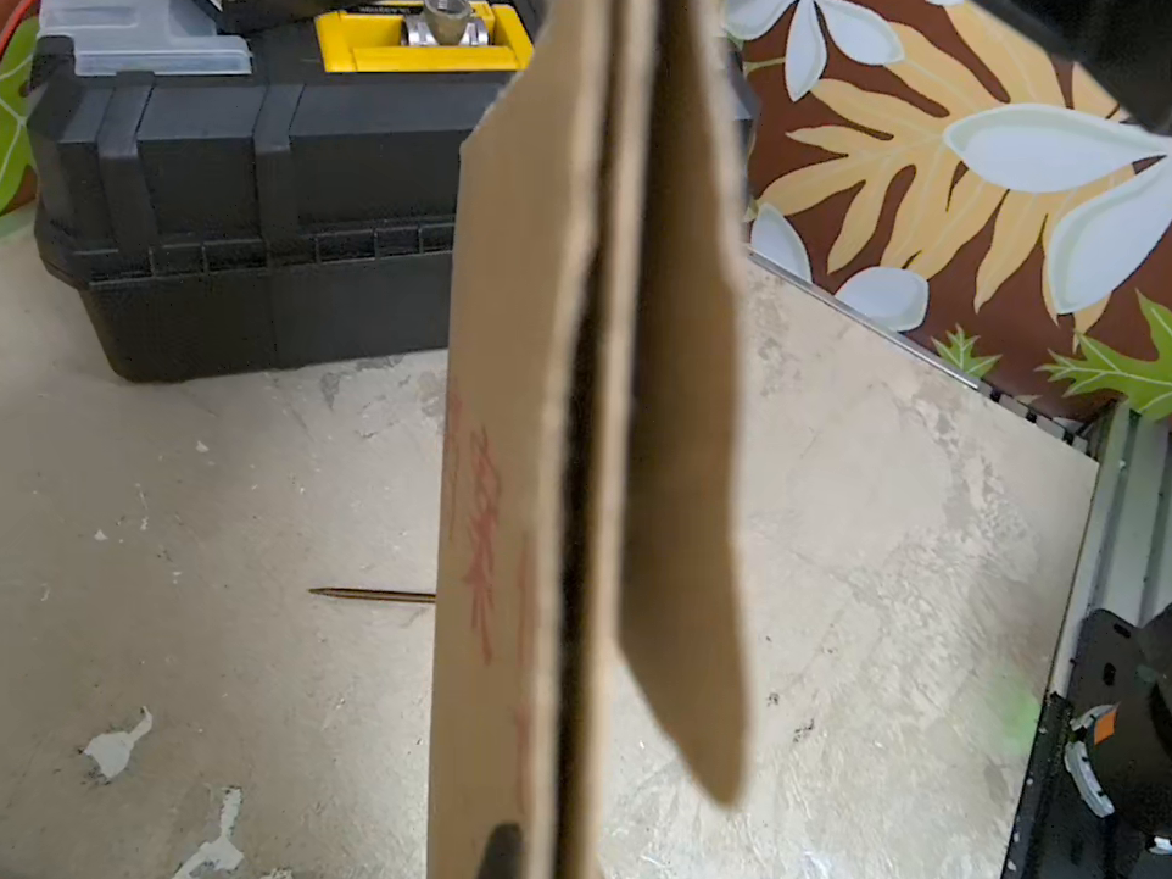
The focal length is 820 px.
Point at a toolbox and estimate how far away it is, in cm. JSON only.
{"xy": [241, 166], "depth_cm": 41.3}
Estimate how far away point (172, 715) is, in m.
0.393
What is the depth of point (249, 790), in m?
0.379
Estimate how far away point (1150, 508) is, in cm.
58.5
